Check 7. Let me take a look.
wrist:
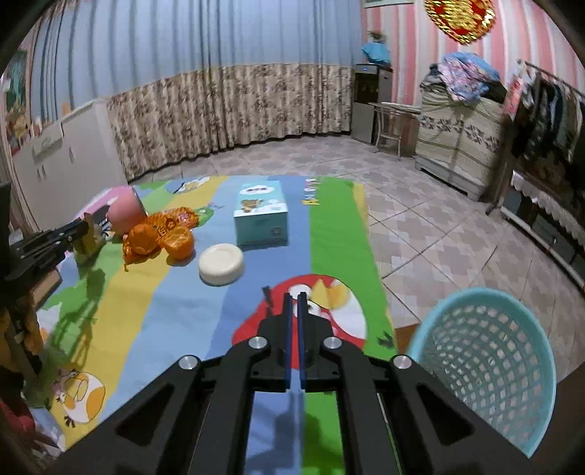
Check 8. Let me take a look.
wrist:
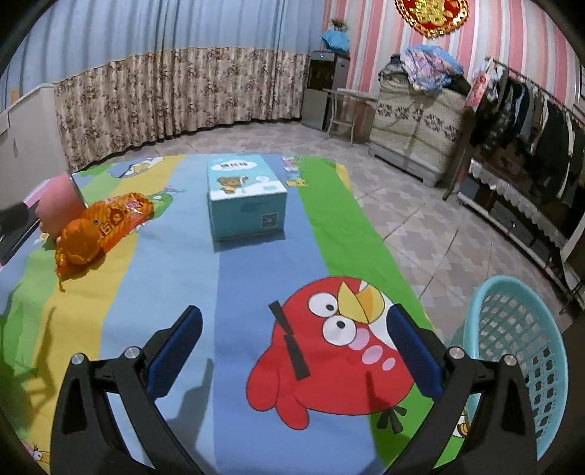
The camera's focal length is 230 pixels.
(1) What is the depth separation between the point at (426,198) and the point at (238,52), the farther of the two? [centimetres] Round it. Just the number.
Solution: 24
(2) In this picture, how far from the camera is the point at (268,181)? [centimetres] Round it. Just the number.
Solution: 21
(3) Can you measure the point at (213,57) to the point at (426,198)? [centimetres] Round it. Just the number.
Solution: 234
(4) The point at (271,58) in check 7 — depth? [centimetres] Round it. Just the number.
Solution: 182
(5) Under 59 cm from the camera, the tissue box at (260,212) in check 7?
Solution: Yes.
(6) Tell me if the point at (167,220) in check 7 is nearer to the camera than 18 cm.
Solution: No.
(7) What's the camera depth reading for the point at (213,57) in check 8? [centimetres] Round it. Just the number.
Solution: 159
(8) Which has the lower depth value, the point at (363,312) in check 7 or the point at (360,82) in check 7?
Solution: point at (363,312) in check 7
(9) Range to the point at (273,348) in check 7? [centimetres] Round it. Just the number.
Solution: 8
